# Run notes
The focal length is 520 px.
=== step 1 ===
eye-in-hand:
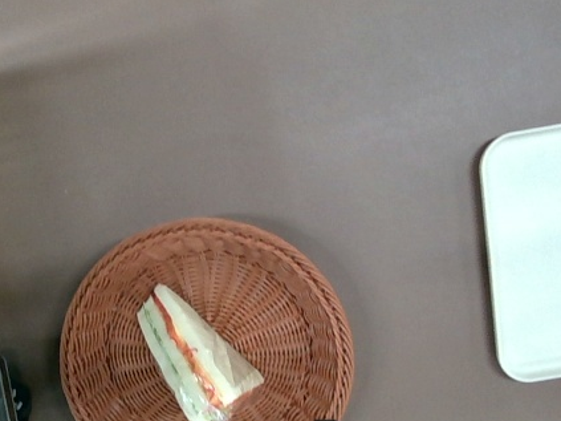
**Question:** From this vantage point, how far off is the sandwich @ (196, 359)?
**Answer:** ~0.452 meters

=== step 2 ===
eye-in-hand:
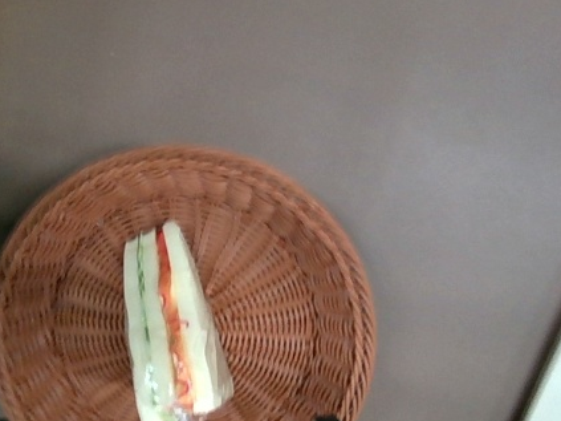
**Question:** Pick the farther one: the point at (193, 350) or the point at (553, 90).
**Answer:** The point at (553, 90)

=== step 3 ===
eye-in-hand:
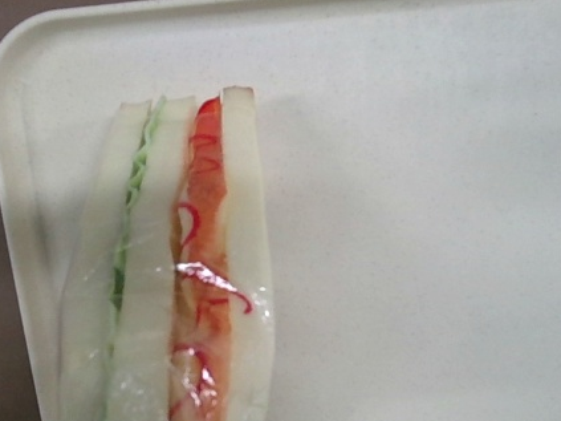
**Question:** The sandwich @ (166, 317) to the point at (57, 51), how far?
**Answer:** ~0.141 meters

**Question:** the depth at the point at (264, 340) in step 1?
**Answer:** ~0.536 meters

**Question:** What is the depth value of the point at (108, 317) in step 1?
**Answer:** ~0.519 meters

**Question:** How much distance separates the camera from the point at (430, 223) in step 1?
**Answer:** ~0.556 meters

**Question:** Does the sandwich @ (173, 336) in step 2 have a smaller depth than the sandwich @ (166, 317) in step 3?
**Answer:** No

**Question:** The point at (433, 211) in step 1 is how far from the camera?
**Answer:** ~0.555 meters

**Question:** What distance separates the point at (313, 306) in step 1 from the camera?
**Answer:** ~0.519 meters

